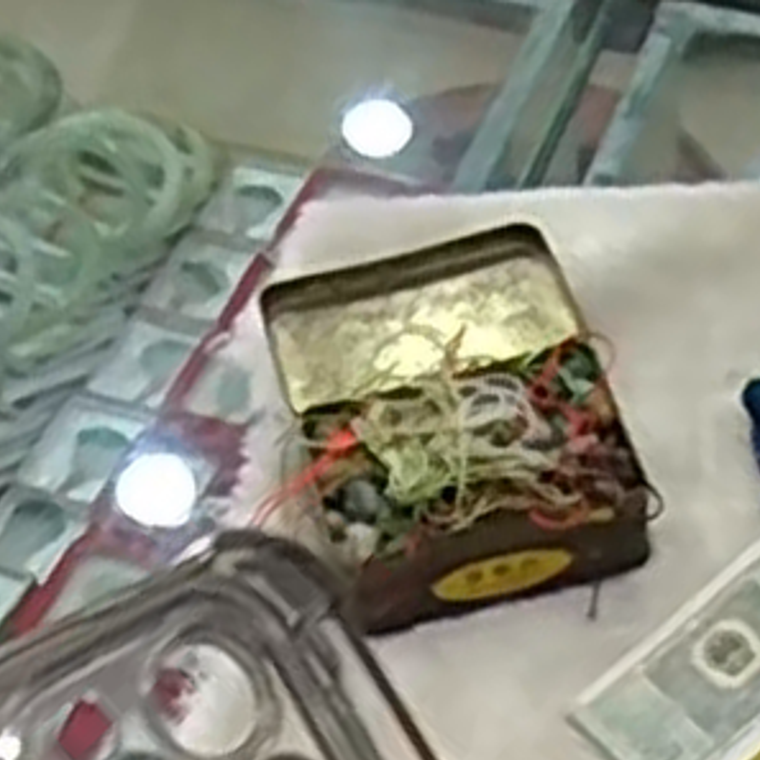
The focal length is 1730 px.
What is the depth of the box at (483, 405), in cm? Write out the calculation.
Opposite edges: (415, 249), (502, 603)
Real span: about 12.8 cm
Span in pixels = sqrt((502 - 415)^2 + (603 - 249)^2) = 365 px
Depth = focal length * real span / span in pixels = 1730 * 12.8 / 365 = 60.7 cm
